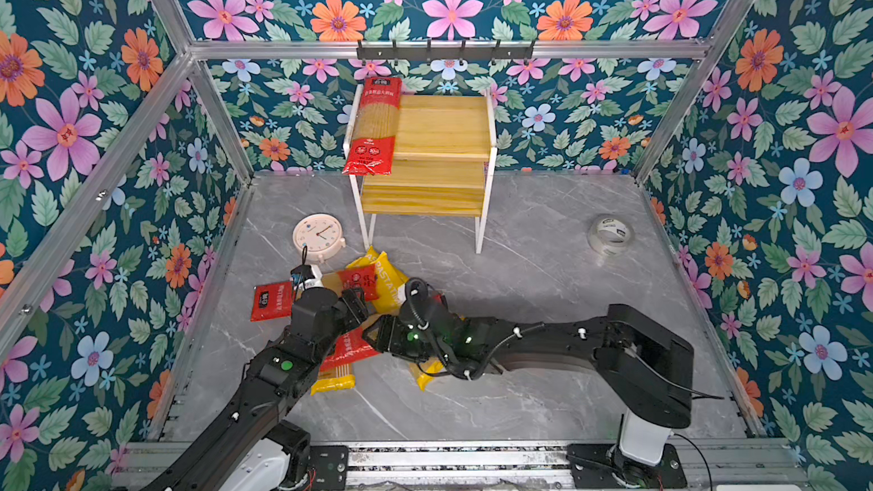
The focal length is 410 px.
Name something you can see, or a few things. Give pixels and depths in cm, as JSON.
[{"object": "black hook rail", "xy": [395, 53], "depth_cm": 93.6}]
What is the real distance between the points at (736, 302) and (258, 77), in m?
1.226
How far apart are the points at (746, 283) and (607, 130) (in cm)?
50.0
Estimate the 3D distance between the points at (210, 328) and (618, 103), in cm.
115.1
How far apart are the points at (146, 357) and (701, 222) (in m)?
1.295
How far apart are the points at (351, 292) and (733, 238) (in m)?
0.841
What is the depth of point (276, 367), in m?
0.584
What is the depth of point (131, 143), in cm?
75.6
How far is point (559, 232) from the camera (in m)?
1.100
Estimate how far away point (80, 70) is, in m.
0.683
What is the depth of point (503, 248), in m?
1.072
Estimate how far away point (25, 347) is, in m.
0.603
